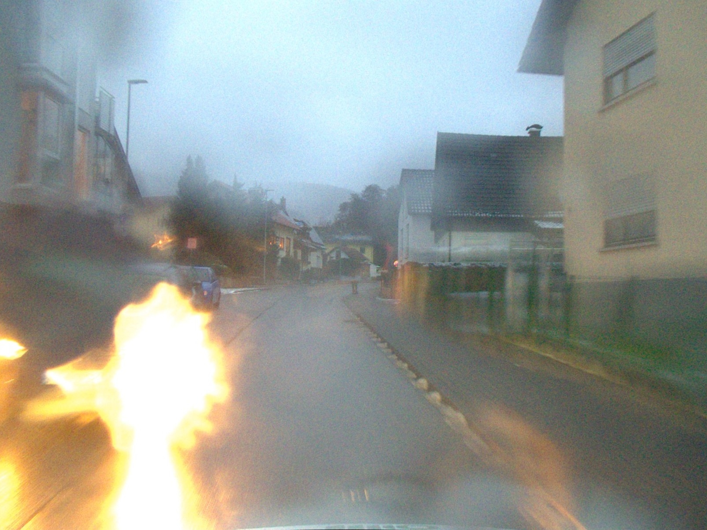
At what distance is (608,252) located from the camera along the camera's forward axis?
48.6 ft

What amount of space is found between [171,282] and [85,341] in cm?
217

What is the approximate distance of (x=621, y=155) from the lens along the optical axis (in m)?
14.3

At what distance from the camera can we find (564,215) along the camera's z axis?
16501 millimetres

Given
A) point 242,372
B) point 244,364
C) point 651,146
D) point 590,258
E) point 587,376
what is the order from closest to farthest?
point 587,376 → point 242,372 → point 244,364 → point 651,146 → point 590,258

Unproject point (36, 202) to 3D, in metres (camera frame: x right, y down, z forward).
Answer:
(-8.08, -1.51, 18.12)

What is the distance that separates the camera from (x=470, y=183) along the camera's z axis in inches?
1563

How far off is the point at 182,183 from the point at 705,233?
50.4 meters

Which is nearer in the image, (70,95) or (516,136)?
(70,95)

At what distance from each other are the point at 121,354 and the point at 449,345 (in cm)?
713

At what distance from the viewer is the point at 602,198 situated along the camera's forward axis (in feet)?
49.3

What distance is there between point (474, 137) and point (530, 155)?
346cm

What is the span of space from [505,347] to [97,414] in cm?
751

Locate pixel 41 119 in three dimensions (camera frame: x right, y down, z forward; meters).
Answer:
(-8.03, -3.57, 18.26)

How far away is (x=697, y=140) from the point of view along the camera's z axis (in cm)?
1204

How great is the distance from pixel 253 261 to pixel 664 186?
52376mm

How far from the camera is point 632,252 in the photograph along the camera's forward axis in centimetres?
1385

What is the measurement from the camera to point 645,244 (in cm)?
1344

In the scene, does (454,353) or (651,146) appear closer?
(454,353)

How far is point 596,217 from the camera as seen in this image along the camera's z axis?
15.3 metres

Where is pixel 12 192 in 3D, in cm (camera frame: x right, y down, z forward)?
(-864, -176, 1798)

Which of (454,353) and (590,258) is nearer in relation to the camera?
(454,353)

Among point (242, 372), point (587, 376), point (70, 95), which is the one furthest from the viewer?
point (70, 95)
